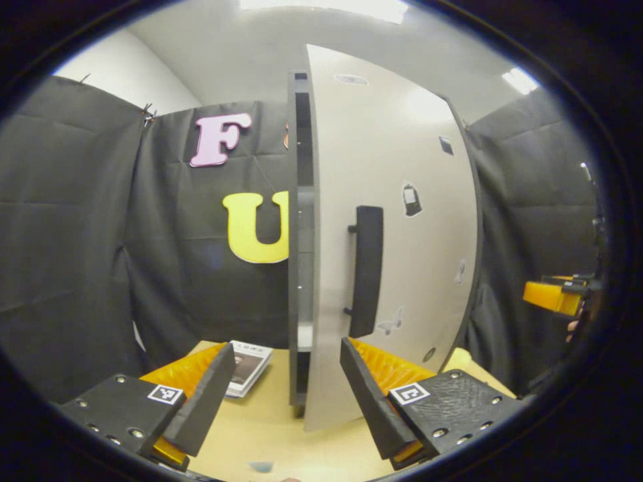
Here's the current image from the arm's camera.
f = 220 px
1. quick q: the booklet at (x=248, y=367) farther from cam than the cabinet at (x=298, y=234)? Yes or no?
Yes.
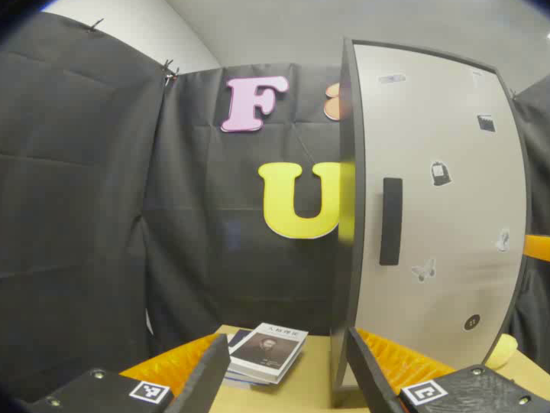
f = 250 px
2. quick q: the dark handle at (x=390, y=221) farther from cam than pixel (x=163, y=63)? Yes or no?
No.
